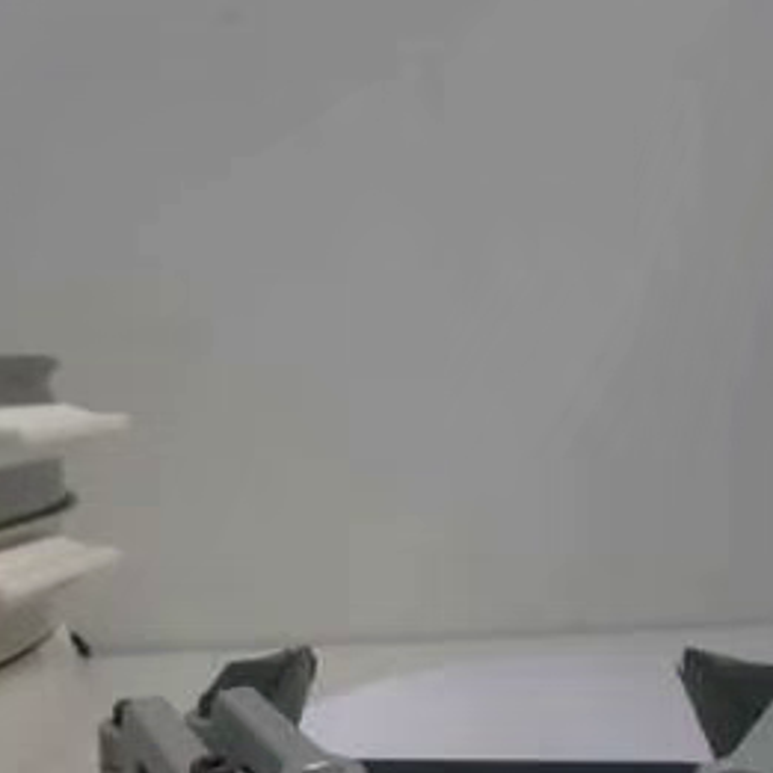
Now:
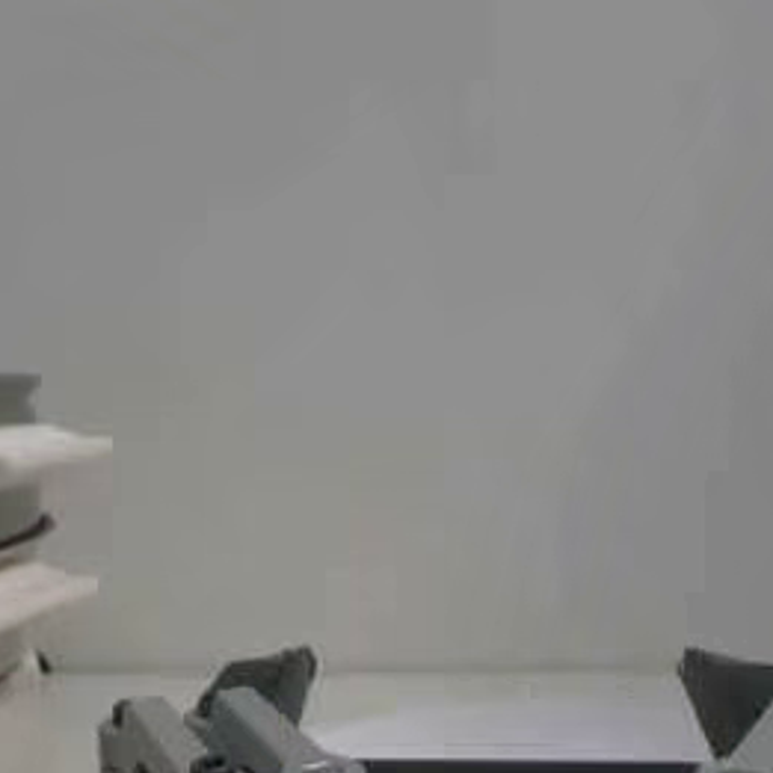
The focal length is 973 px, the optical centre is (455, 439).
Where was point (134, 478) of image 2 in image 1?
[159, 460]
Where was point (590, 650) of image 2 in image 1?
[612, 611]
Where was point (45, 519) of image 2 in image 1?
[69, 495]
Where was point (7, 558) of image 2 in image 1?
[32, 531]
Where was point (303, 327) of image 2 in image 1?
[316, 304]
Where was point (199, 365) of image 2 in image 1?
[217, 347]
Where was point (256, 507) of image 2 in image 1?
[277, 484]
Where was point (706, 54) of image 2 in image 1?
[703, 13]
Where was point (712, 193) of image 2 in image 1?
[715, 152]
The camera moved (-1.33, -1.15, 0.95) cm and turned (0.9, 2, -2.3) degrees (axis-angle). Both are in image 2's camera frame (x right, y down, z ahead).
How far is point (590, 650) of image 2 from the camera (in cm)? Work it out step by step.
In image 1: (612, 611)
Lens distortion: small
Without the rotation = (612, 611) rotated by (-0.9, -2, 2.3) degrees = (570, 631)
Disparity in x = 570 - 590 = -20 px
Pixels from centre = 570 - 455 = 115 px
Depth = (focal length * move right - pixels from centre * move ahead) / disparity = (973 * (-1.33) - 115 * 0.95) / (-20) = (-1294.09 - 109.25) / (-20) = -1403.34 / (-20) = 70.2 cm
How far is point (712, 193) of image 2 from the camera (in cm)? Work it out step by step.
In image 1: (715, 152)
Lens distortion: small
Without the rotation = (715, 152) rotated by (-0.9, -2, 2.3) degrees = (689, 181)
Disparity in x = 689 - 712 = -23 px
Pixels from centre = 689 - 455 = 234 px
Depth = (focal length * move right - pixels from centre * move ahead) / disparity = (973 * (-1.33) - 234 * 0.95) / (-23) = (-1294.09 - 222.3) / (-23) = -1516.39 / (-23) = 65.9 cm
